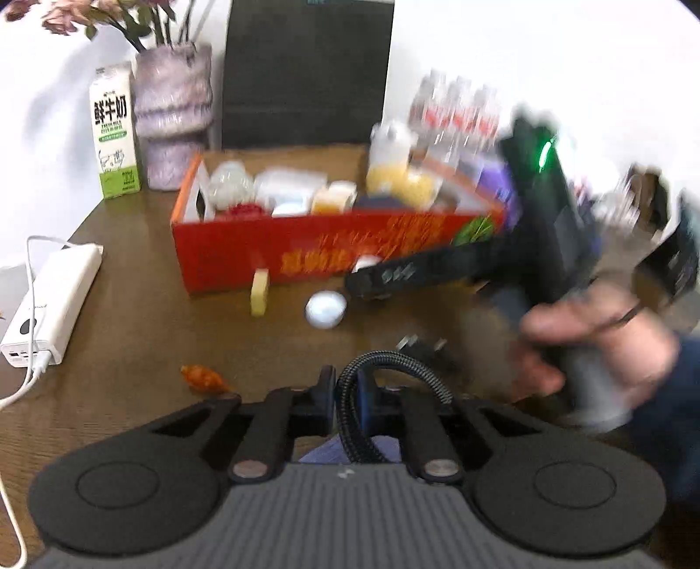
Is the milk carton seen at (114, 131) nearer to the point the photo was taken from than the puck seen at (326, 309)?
no
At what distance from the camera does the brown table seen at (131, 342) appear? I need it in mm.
I'd say 213 mm.
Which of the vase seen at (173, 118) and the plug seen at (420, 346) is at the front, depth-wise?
The nearer one is the plug.
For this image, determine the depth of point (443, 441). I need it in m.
Depth: 0.069 m.
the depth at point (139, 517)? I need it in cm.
3.8 cm or so.
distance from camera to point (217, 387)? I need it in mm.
189 mm.
